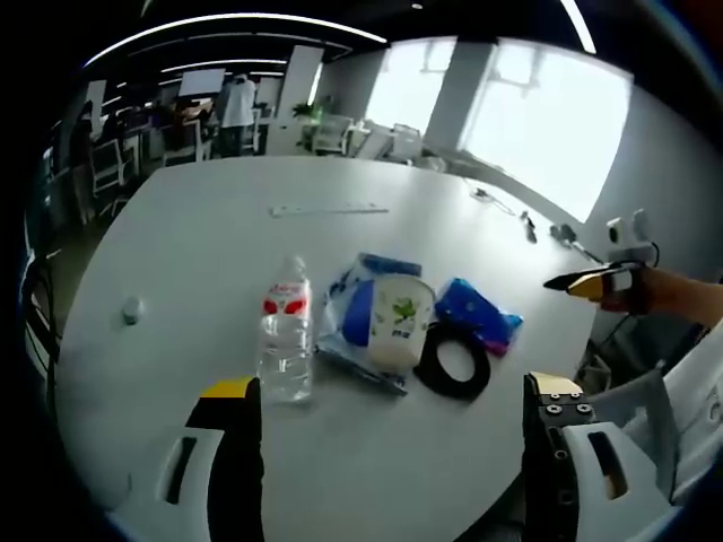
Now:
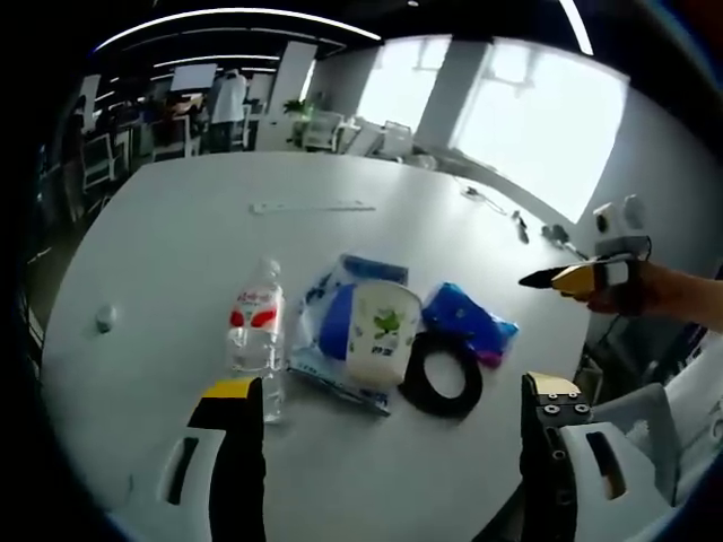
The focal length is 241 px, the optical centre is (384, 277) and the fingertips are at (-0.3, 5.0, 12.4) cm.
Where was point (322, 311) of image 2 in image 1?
[344, 303]
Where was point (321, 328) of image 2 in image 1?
[344, 317]
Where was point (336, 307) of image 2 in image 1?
[356, 300]
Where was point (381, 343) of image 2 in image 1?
[400, 327]
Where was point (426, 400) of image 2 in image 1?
[439, 383]
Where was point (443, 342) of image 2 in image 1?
[454, 333]
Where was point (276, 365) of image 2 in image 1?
[306, 347]
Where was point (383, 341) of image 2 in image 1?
[402, 326]
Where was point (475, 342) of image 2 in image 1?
[483, 333]
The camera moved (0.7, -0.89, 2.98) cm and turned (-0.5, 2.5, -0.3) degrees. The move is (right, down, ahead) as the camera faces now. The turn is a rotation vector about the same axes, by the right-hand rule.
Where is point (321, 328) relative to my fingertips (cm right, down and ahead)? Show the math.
Match in image 1: (344, 317)
Lens distortion: too large to triangulate
Depth ≈ 25.0 cm
Right of the camera ≈ -6.8 cm
Down from the camera ≈ 5.4 cm
From the fingertips = (right, down, depth) - fingertips = (-6.8, 5.4, 25.0) - (-0.3, 5.0, 12.4) = (-6.5, 0.4, 12.6) cm
Would the fingertips close on that exact spot? no
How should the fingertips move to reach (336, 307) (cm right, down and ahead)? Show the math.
Match in image 1: (356, 300)
Lens distortion: small
Without the rotation = (356, 300) rotated by (0.5, -2.5, 0.3) degrees = (345, 298)
Parallax in x = 345 - 336 = 9 px, too small to triangulate
Depth ≈ 27.9 cm
Right of the camera = (x - centre x) * depth / focal length = (336 - 384) * 27.9 / 241 = -5.6 cm
Down from the camera = (y - centre y) * depth / focal length = (307 - 277) * 27.9 / 241 = 3.5 cm
From the fingertips = (right, down, depth) - fingertips = (-5.6, 3.5, 27.9) - (-0.3, 5.0, 12.4) = (-5.3, -1.5, 15.5) cm
Would the fingertips close on that exact spot? no
